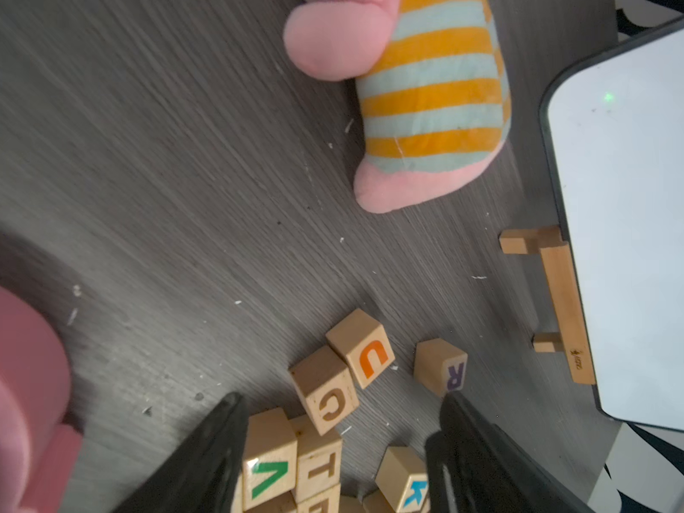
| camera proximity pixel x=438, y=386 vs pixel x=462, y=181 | pixel x=462, y=181 |
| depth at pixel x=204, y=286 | 15 centimetres |
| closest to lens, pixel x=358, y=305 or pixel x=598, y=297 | pixel x=358, y=305 |
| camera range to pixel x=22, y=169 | 11 centimetres |
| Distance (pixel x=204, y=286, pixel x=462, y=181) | 14 centimetres |
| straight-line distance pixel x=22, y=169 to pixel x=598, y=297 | 40 centimetres |
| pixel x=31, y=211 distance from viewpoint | 11 centimetres |
